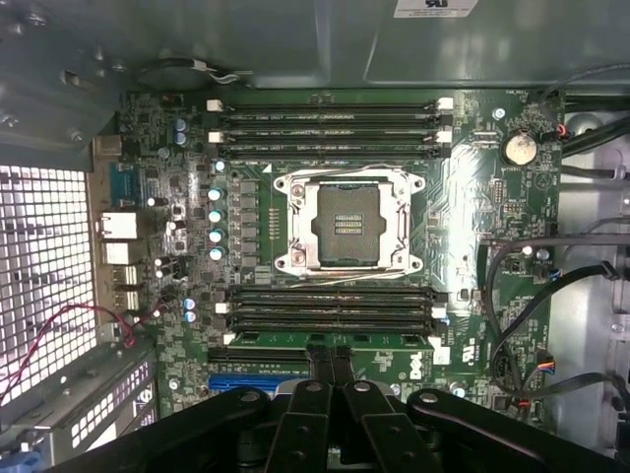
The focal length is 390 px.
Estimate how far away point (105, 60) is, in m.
0.20
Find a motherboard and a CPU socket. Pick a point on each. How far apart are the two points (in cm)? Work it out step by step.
Motherboard: pixel (300, 221), depth ≈ 26.7 cm
CPU socket: pixel (348, 217), depth ≈ 26.9 cm
Gap across the image ≈ 3.3 cm
Depth gap = 26.9 - 26.7 = 0.2 cm
Distance = sqrt(gap across the image^2 + depth gap^2) = sqrt(3.3^2 + 0.2^2) = 3.3 cm
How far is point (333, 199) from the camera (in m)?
0.27
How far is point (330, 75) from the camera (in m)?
0.24
